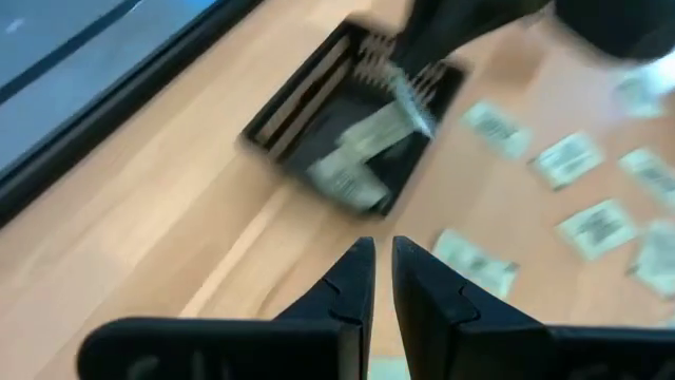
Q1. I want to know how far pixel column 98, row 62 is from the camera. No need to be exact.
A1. 141 centimetres.

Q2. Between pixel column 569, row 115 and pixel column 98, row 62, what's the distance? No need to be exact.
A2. 171 centimetres.

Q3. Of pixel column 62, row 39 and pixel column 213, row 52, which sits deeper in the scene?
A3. Pixel column 62, row 39.

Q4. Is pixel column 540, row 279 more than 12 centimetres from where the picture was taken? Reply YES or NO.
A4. YES.

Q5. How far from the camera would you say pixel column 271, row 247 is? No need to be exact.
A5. 25 centimetres.

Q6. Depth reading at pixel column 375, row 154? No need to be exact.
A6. 28 centimetres.

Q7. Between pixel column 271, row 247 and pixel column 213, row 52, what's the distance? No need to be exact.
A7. 21 centimetres.

